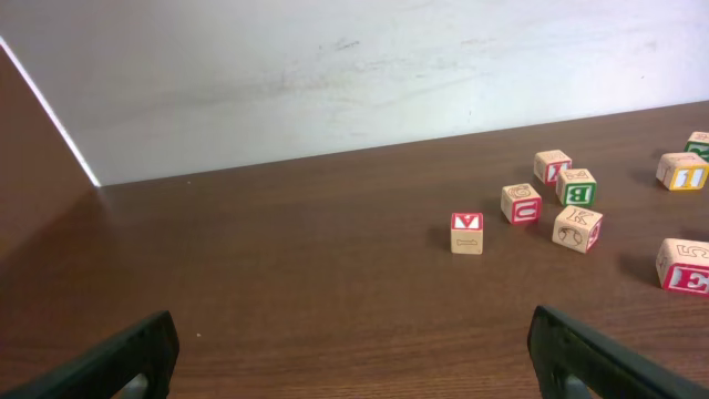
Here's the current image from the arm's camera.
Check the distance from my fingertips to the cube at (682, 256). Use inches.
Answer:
around 12 inches
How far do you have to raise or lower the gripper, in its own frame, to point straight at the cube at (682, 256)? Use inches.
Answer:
down: 4 inches
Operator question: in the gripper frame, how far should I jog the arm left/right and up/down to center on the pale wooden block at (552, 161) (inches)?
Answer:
right: 9 inches, then down: 3 inches
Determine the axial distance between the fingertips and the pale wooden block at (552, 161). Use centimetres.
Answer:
around 34 centimetres
